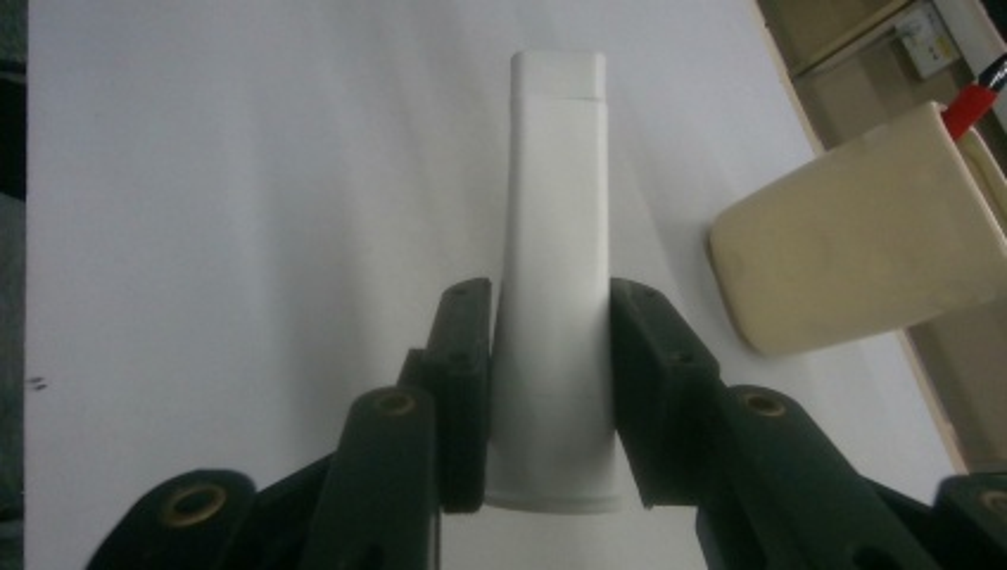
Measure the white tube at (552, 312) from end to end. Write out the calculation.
Physical size: about 7.5 cm
Edges: (552, 53), (552, 511)
Apparent size = 511 - 53 = 458 px
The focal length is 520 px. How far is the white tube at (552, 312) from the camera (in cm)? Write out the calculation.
Distance = focal length * physical size / apparent size = 520 * 7.5 / 458 = 8.5 cm
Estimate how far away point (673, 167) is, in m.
0.295
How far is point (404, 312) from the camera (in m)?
0.164
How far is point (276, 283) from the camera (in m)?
0.145
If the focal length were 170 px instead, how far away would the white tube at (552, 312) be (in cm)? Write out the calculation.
Distance = focal length * physical size / apparent size = 170 * 7.5 / 458 = 2.8 cm
